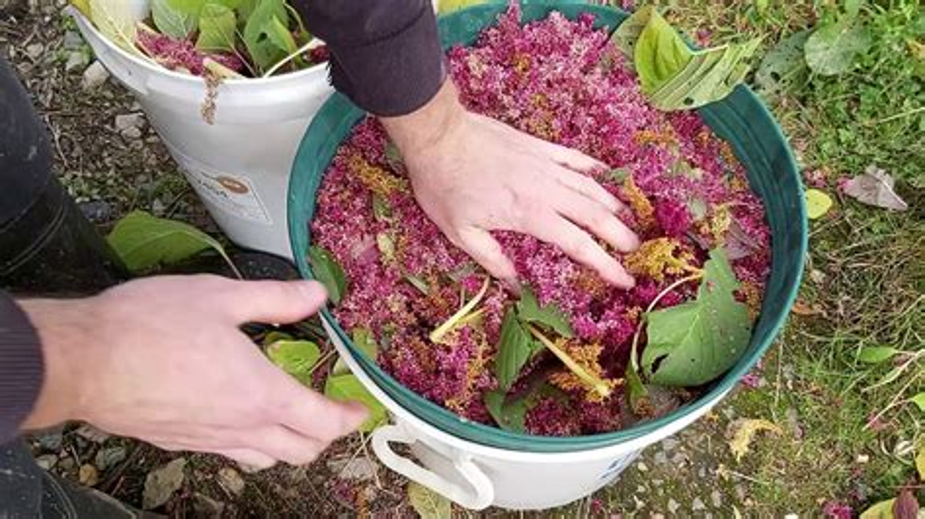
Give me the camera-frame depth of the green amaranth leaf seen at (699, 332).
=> The green amaranth leaf seen at (699, 332) is at a depth of 116.4 cm.
